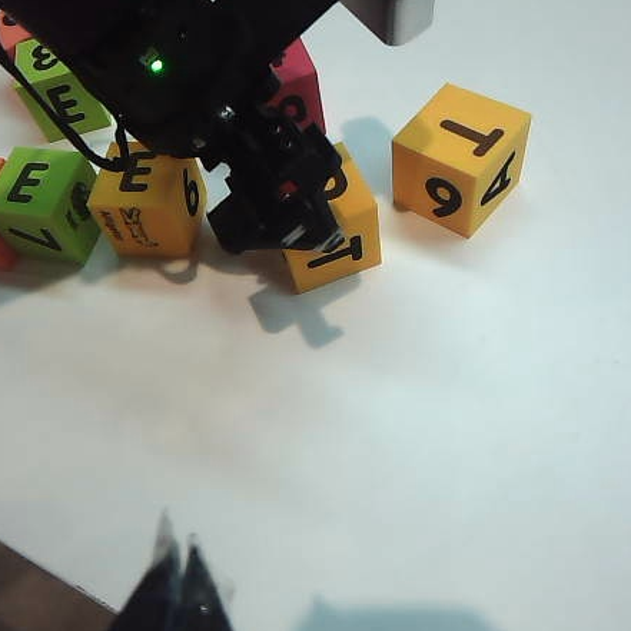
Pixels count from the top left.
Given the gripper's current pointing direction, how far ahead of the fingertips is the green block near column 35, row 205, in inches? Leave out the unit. 11.2
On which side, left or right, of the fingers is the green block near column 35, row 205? left
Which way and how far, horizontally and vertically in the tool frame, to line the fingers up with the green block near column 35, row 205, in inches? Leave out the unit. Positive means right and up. -4.6, -2.6
